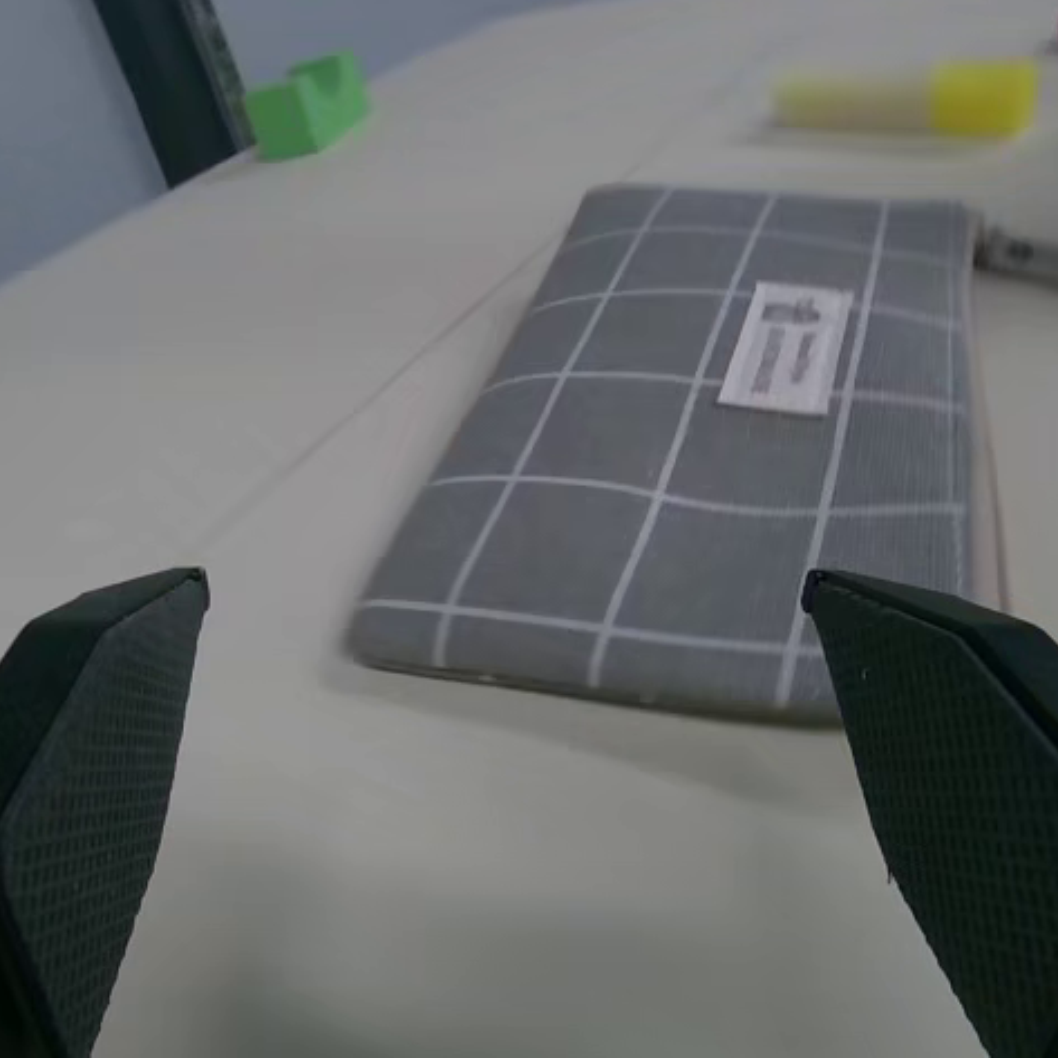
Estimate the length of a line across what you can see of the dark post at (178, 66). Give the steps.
Actual size ≈ 10.9 cm
Endpoints: (129, 86), (227, 47)
Apparent size = √((227 - 129)² + (86 - 47)²) = 105 px
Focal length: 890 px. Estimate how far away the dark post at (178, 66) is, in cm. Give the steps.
Distance = focal length × actual size / apparent size = 890 × 10.9 / 105 = 92.4 cm
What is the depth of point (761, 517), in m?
0.184
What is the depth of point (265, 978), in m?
0.142
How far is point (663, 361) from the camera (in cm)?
22.7
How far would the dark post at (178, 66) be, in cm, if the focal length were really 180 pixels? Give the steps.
Distance = focal length × actual size / apparent size = 180 × 10.9 / 105 = 18.7 cm
